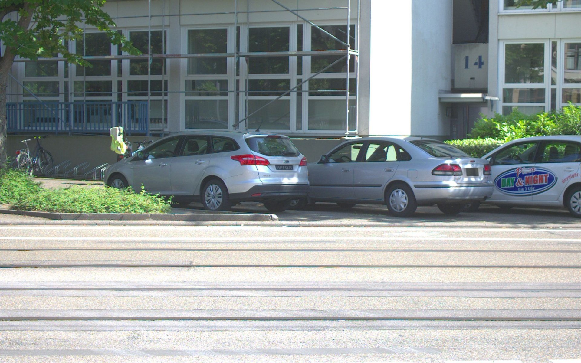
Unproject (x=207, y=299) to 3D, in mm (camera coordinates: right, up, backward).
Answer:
(-714, -1061, -9073)

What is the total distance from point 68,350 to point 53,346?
0.48 feet

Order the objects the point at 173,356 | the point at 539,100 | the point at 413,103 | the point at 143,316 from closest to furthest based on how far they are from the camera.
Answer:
the point at 173,356, the point at 143,316, the point at 413,103, the point at 539,100

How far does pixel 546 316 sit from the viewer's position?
852 centimetres

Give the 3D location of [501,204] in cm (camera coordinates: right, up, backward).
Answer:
(399, -51, -1948)

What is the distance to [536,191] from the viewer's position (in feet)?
62.0

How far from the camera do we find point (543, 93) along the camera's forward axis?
117 feet

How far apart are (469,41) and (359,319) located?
3102 centimetres

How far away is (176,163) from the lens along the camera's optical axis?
18.8 m

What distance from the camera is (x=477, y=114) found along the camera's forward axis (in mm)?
33097

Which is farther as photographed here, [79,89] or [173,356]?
[79,89]

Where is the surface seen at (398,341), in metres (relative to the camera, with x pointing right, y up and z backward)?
(0.80, -1.19, -7.58)

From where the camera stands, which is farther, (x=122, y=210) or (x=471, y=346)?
(x=122, y=210)

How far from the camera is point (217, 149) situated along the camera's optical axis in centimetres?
1830

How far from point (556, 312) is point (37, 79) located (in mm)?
24244

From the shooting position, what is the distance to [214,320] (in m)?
8.28

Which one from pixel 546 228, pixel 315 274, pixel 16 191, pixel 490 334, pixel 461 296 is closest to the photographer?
pixel 490 334

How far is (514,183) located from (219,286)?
10550 millimetres

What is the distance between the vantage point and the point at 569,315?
336 inches

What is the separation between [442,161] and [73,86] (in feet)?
50.3

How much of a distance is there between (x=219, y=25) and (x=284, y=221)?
1235 centimetres

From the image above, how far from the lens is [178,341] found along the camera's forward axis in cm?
756

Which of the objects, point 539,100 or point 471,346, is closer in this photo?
point 471,346
